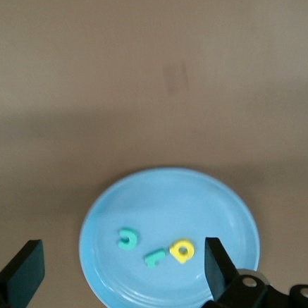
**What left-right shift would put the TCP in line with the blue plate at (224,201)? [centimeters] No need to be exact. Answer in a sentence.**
To be in line with the blue plate at (224,201), the fingertips should slide 10cm right.

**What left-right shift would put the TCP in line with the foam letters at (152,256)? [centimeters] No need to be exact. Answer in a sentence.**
To be in line with the foam letters at (152,256), the fingertips should slide 2cm right.

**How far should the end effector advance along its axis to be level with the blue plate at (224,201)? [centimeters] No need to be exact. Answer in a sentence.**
The approach-axis offset between the TCP and the blue plate at (224,201) is 14cm.

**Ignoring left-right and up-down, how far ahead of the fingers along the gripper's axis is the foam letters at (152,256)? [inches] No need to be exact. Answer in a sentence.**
The remaining forward travel before the fingers are even with the foam letters at (152,256) is 6in.

